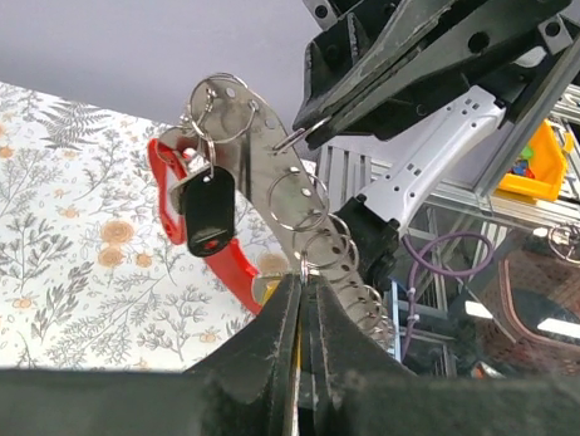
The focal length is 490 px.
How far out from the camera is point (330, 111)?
16.7 centimetres

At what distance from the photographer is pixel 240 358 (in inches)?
3.27

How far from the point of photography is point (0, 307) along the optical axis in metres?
0.528

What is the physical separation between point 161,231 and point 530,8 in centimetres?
54.3

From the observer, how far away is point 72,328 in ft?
1.737

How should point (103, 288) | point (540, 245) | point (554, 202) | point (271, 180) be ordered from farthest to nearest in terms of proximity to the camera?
point (554, 202) > point (540, 245) > point (103, 288) > point (271, 180)

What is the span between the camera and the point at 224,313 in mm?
584

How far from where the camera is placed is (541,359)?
64.1 centimetres

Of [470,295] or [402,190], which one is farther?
[470,295]

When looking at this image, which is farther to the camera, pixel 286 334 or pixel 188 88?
pixel 188 88

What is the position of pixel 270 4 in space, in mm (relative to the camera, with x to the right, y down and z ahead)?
(-28, -310, 713)

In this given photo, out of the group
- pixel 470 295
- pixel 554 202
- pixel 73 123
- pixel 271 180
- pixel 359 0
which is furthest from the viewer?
pixel 554 202

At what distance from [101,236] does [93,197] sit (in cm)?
7.0

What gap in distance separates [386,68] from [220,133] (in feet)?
0.209

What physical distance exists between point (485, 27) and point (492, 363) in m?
0.541

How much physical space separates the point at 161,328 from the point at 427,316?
0.344 metres

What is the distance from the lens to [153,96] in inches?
32.84

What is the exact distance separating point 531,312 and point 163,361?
52.0cm

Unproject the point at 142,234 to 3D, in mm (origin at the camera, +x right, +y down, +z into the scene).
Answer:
(-190, 21, 639)

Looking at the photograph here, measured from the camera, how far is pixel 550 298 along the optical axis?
28.60 inches

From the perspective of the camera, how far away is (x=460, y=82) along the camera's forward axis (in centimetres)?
21.9

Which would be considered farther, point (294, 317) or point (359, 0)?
point (359, 0)

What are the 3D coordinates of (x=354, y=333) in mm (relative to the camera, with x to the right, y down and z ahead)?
(13, 23, 95)
